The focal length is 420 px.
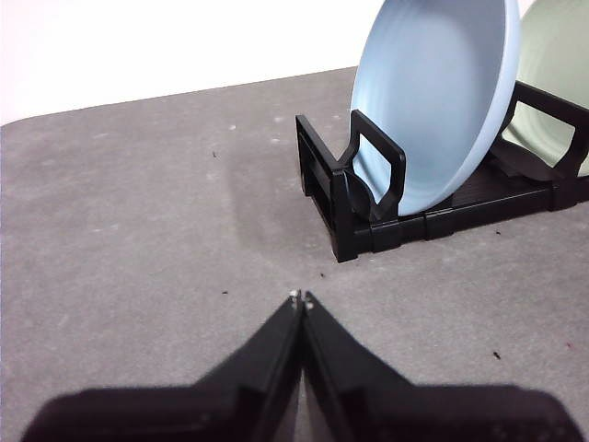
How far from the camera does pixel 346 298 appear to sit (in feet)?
0.946

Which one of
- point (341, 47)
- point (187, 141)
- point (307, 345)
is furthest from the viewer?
point (341, 47)

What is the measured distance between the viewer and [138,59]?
26.79 inches

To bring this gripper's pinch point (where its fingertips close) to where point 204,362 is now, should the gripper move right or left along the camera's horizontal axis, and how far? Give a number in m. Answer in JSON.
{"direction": "left", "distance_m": 0.060}

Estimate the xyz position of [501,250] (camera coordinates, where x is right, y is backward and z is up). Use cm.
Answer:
(14.9, -31.4, -2.1)

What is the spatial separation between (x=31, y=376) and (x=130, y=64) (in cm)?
56.1

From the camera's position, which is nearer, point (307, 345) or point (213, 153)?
point (307, 345)

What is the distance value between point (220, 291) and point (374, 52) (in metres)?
0.256

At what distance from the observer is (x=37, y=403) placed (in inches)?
9.53

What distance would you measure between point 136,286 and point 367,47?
0.290 m

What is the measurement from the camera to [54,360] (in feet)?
0.874

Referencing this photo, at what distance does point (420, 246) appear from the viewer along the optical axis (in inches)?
12.87

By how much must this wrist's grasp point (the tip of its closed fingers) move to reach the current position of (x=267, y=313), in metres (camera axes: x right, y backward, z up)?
(-0.024, -0.161, -0.033)

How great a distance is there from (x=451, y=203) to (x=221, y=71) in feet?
1.726

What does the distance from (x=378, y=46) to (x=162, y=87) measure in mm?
452

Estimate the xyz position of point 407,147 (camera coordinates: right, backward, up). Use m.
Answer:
(0.089, -0.353, 0.062)

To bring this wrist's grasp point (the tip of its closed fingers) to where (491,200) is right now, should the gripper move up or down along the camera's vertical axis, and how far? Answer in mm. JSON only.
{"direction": "up", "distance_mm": 47}

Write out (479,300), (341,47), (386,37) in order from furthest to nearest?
(341,47)
(386,37)
(479,300)

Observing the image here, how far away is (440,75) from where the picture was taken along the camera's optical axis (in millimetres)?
321

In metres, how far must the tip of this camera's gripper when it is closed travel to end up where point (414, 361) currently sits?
0.145

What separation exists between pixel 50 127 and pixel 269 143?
362mm

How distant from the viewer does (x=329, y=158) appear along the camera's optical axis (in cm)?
29.7

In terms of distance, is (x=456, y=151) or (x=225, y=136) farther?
(x=225, y=136)

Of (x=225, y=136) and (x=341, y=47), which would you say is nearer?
(x=225, y=136)

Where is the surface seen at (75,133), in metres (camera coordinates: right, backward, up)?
(-0.324, -0.600, 0.125)

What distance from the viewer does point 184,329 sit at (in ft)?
0.913

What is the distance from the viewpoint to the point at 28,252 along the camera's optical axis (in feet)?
1.204
